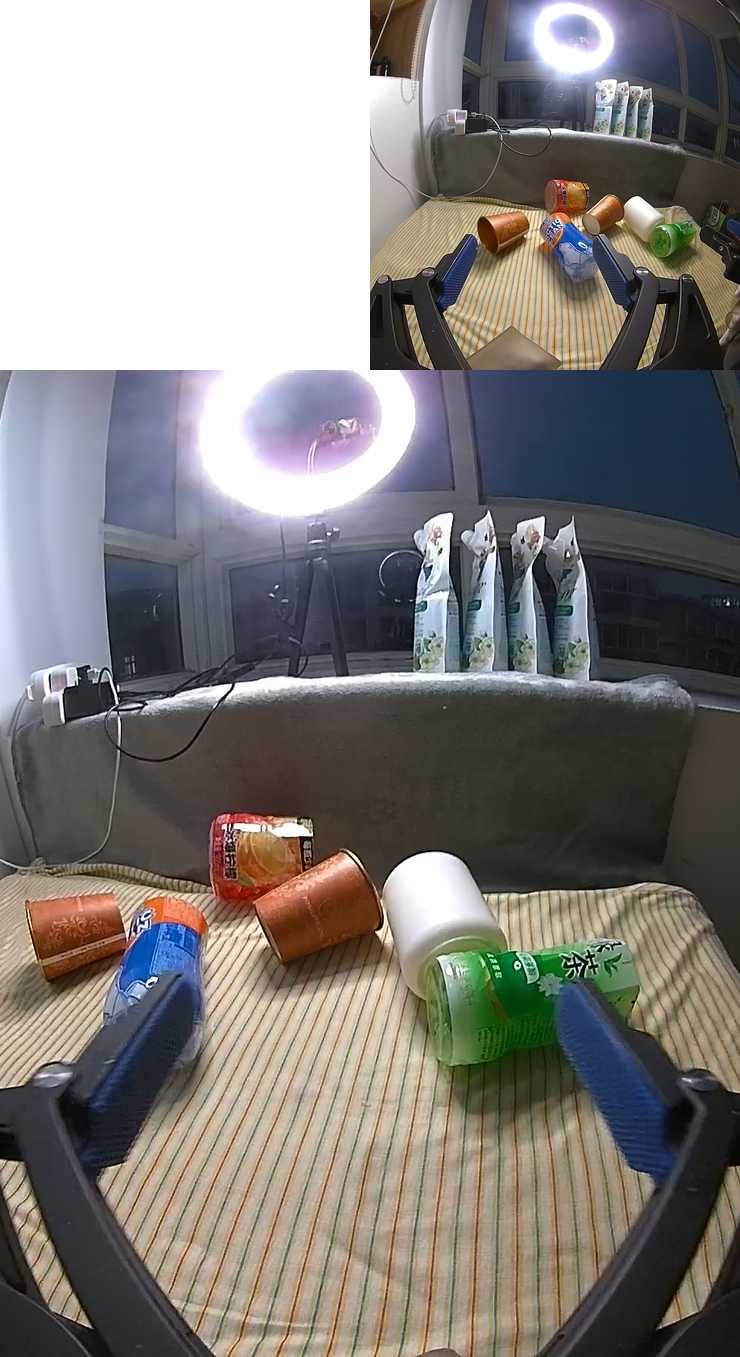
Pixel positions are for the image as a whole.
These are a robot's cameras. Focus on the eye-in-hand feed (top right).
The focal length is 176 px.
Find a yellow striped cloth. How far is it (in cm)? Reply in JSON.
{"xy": [510, 287], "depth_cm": 23.8}
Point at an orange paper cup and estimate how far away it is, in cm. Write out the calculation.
Pixel: (503, 231)
Endpoints: (501, 213), (506, 247)
Apparent span = √((506 - 501)² + (247 - 213)²) = 34 px
True span ≈ 6.0 cm
Depth = focal length × true span / apparent span = 176 × 6.0 / 34 = 31.1 cm
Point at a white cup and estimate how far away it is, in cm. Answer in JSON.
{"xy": [644, 218], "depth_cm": 31.7}
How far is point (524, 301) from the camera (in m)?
0.215
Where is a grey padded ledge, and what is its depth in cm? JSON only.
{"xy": [567, 159], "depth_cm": 46.6}
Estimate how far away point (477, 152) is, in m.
0.471
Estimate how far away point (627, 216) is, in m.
0.364
